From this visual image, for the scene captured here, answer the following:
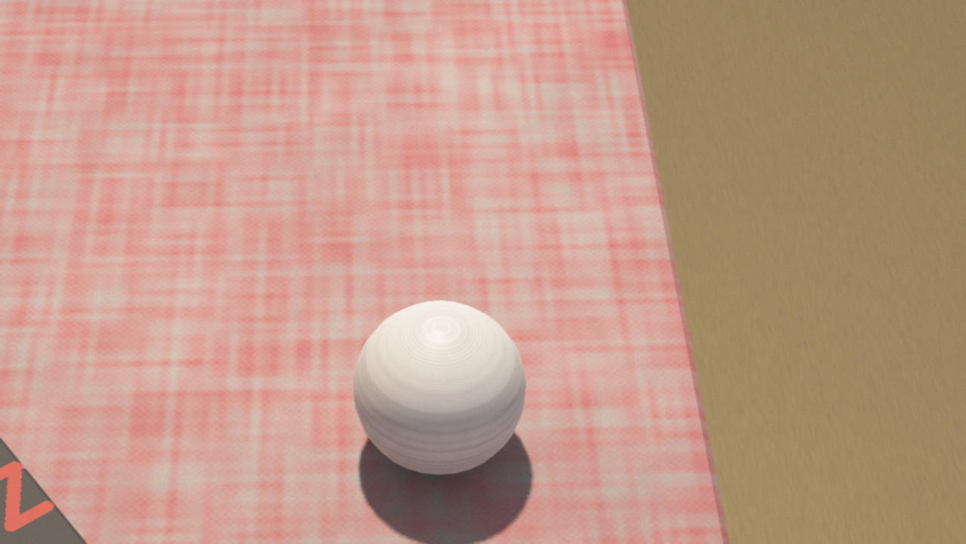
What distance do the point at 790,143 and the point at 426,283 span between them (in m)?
1.05

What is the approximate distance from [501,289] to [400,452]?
82mm

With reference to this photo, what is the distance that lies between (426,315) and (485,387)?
0.91 inches

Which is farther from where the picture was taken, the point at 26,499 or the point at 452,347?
the point at 452,347

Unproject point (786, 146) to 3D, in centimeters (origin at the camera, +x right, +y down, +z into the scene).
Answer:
(25.2, -10.4, 152.0)

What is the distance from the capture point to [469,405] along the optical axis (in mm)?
434

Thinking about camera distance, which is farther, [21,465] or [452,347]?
[452,347]

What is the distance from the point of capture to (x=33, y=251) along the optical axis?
51.3cm

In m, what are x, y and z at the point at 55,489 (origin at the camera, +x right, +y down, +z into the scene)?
(-0.106, 0.054, 0.454)

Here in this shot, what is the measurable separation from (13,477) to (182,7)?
0.896ft

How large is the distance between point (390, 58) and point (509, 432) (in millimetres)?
175

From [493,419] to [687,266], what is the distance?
3.243 feet

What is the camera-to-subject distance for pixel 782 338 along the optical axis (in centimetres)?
136.3

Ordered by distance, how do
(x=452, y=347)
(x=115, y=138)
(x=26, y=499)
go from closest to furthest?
(x=26, y=499), (x=452, y=347), (x=115, y=138)

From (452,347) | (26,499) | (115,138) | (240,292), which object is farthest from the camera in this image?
(115,138)

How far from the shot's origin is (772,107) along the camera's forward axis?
155.5 centimetres

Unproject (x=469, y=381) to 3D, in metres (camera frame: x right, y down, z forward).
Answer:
(-0.003, 0.026, 0.434)

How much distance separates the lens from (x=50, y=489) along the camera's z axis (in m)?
0.45

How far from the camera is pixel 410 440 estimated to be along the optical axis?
1.435 ft

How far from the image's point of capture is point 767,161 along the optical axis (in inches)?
59.27

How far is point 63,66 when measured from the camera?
57.2cm

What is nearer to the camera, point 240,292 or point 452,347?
point 452,347

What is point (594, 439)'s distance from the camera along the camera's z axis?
0.47 m
